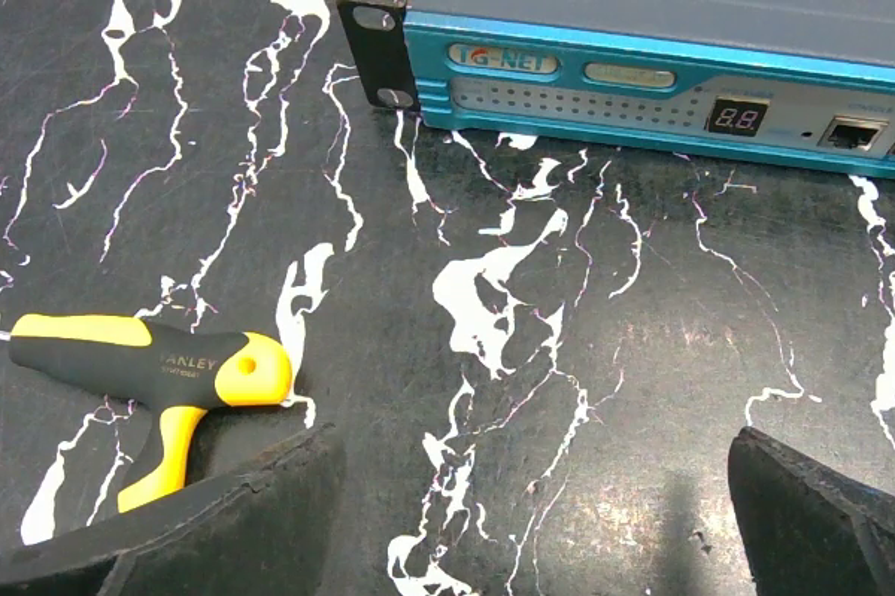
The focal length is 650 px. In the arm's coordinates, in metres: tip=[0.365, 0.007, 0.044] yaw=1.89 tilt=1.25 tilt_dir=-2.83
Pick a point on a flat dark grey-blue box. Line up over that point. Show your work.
Flat dark grey-blue box: pixel (821, 90)
Going straight down, the gripper lands at: (535, 467)
Gap right in the picture: about 0.079 m
Gap up in the picture: about 0.099 m
Picture right, in the arm's axes = (cos(yaw), sin(yaw)) = (cos(1.89), sin(1.89)) = (-0.314, 0.949)
Picture up, in the arm's axes = (-sin(yaw), cos(yaw)) = (-0.949, -0.314)
Move = gap right * picture right + gap up * picture up = 0.079 * (-0.314, 0.949) + 0.099 * (-0.949, -0.314) = (-0.119, 0.044) m
Target = tip + move = (0.365, 0.007) + (-0.119, 0.044) = (0.246, 0.051) m
Distance to move = sqrt((-0.119)^2 + 0.044^2) = 0.127 m
Lined up before the move (within 0.02 m)? 0.127 >= 0.02, so no
